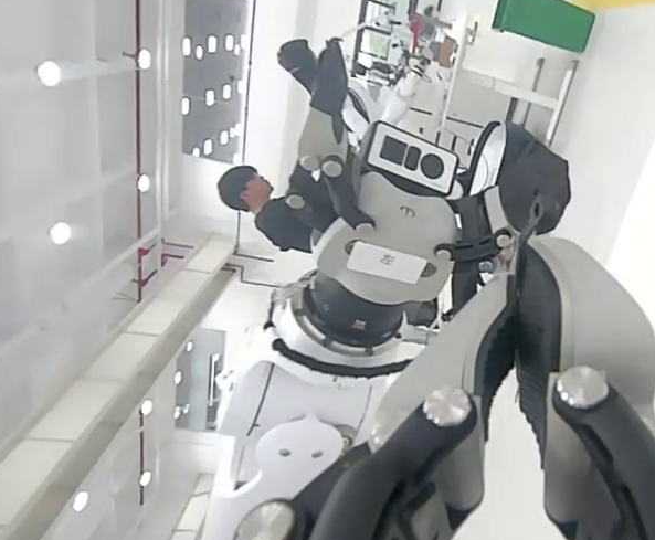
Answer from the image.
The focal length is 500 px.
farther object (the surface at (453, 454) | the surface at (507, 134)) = surface at (507, 134)
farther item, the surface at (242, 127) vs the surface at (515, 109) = surface at (242, 127)
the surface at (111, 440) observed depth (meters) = 5.55
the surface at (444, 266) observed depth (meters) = 0.27
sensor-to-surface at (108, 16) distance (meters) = 5.87
